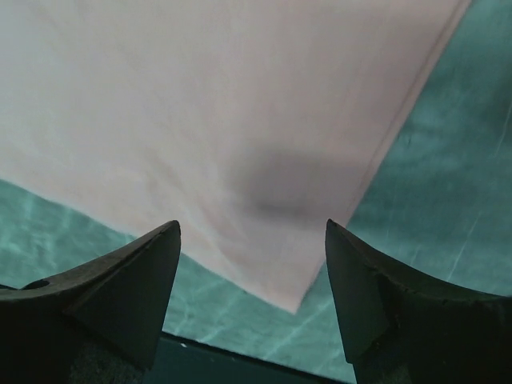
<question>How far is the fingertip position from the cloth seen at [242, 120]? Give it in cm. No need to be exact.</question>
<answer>6</answer>
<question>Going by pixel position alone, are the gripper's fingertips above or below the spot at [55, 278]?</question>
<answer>above</answer>
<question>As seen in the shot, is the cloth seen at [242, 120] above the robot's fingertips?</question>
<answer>yes</answer>
